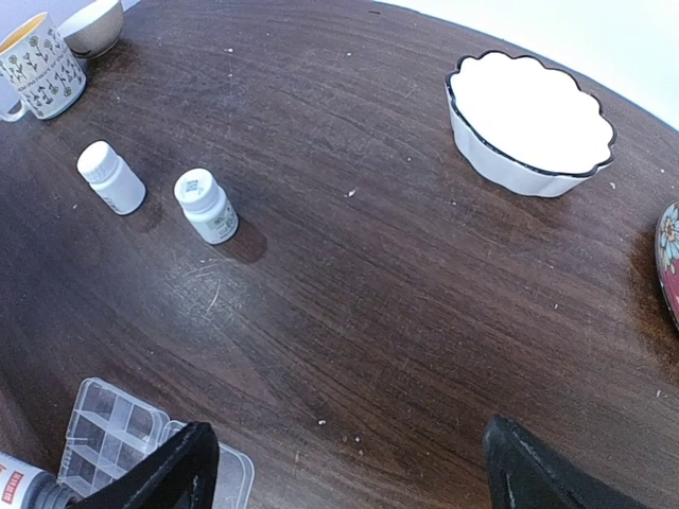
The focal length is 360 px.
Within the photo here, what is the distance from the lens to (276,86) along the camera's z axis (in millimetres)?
311

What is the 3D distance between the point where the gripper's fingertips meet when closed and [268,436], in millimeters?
111

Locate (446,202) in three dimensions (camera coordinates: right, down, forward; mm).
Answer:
(71, -35, 244)

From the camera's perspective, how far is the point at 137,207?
0.837 ft

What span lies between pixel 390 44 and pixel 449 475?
384mm

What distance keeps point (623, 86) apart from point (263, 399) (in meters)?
0.495

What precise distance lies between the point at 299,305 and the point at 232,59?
28.8 centimetres

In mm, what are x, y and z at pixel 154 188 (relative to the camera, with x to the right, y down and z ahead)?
(-156, -52, 265)

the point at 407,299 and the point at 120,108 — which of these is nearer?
the point at 407,299

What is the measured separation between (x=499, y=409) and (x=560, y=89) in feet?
0.841

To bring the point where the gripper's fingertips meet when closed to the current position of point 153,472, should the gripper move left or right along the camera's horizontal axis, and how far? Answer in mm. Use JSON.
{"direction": "left", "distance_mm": 45}

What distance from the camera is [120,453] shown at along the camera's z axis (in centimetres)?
16.8

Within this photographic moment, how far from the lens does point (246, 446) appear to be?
0.178m

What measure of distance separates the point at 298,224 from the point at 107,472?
8.32 inches

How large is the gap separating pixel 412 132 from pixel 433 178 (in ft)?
0.162

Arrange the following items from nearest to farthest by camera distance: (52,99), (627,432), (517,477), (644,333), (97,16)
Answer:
(517,477) → (627,432) → (644,333) → (52,99) → (97,16)

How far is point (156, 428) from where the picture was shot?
17.1 cm

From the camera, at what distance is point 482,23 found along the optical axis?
1.197 feet

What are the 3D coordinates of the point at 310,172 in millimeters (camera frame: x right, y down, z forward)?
(-25, -59, 261)

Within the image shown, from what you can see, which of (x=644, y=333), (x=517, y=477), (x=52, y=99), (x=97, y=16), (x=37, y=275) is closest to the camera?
(x=517, y=477)

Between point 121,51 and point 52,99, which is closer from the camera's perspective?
point 52,99

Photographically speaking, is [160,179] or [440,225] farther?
[160,179]

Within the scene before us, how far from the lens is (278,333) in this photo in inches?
8.21

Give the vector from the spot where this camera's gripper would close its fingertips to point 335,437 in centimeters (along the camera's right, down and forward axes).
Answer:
(-0.7, 4.7, 8.8)

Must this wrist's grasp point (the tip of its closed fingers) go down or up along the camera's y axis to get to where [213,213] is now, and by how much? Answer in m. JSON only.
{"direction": "up", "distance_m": 0.078}

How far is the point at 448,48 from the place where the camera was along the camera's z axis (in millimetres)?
333

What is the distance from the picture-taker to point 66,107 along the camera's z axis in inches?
13.15
